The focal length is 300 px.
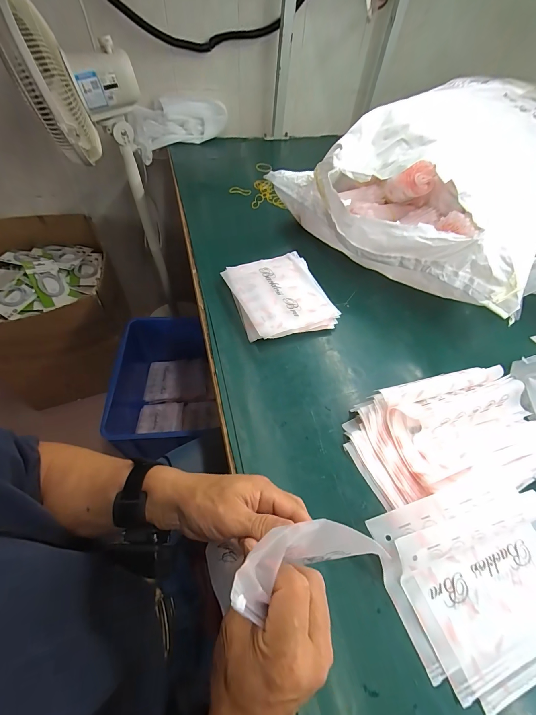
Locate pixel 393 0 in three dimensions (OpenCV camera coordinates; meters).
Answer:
(0.362, -1.028, 0.875)

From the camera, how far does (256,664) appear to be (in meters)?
0.198

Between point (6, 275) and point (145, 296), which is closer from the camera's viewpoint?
point (6, 275)

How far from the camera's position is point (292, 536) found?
0.215 m

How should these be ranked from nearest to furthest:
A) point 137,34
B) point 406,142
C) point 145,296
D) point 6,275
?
point 406,142
point 137,34
point 6,275
point 145,296

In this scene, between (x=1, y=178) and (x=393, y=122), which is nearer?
(x=393, y=122)

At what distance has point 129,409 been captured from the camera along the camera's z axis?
1206 millimetres

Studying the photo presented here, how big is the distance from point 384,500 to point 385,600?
0.100m

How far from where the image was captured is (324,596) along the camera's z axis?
0.746 feet

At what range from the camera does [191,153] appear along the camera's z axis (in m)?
1.009

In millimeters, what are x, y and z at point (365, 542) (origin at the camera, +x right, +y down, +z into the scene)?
(77, 147, 241)

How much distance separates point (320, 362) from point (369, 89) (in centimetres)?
117.9

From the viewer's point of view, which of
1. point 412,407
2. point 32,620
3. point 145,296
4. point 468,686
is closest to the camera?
point 32,620

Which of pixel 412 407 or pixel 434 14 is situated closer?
pixel 412 407

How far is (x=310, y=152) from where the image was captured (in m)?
1.128

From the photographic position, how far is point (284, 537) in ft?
0.693

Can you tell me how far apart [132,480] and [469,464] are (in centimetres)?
39.9

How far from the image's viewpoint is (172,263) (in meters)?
1.400

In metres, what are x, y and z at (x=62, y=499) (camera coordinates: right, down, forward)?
(-0.211, 0.145, 0.312)

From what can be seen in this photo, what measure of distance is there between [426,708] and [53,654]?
1.059ft

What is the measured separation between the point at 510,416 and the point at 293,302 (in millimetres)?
374

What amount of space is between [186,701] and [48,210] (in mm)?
1480

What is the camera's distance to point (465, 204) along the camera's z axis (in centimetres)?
47.1
